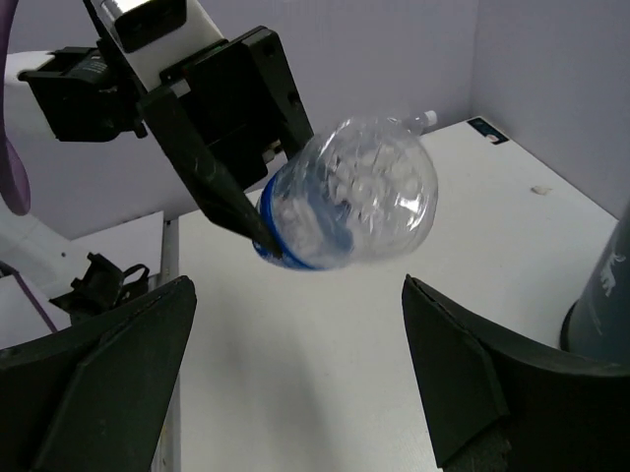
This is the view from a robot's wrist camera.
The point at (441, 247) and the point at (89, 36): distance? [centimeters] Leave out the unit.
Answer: 63.3
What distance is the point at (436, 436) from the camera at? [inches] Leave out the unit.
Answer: 4.2
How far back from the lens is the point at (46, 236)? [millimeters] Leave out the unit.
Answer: 483
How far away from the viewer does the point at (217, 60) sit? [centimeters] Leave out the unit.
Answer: 23.5
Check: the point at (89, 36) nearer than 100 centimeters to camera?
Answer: yes
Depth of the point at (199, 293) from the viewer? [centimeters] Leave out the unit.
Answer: 65.3
